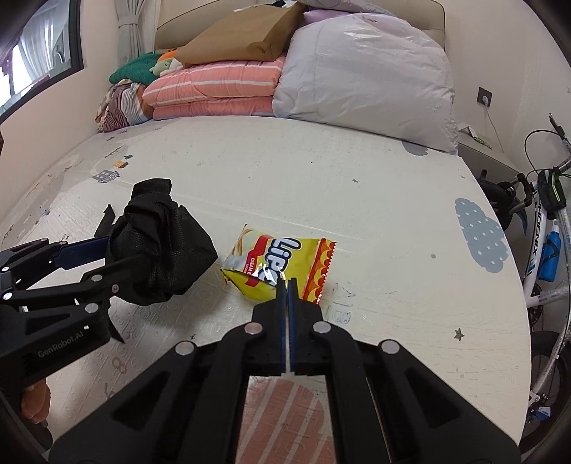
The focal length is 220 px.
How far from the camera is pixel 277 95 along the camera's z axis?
0.516 meters

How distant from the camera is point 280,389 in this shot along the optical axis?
13.7 cm

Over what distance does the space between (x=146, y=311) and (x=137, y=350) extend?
0.044 m

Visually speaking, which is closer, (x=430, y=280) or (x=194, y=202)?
(x=430, y=280)

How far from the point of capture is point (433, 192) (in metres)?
0.306

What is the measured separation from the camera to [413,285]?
19.5 centimetres

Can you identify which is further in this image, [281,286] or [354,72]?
[354,72]

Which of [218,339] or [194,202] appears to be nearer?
[218,339]

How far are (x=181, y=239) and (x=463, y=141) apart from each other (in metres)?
0.988

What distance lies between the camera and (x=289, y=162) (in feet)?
1.210

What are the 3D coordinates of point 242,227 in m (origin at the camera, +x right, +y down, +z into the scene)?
(-0.051, -0.002, 0.259)

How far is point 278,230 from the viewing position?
0.840ft

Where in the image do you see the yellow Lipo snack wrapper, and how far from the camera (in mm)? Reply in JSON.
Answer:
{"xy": [278, 264], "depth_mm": 137}

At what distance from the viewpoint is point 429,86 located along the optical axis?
1.143ft

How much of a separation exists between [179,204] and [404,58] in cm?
56.7

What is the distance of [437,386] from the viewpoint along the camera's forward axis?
0.138 feet

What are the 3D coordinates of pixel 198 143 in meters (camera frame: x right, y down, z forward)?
(-0.201, -0.200, 0.455)

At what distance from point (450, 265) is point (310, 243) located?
0.193 m

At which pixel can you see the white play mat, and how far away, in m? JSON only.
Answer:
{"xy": [357, 186], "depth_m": 0.316}
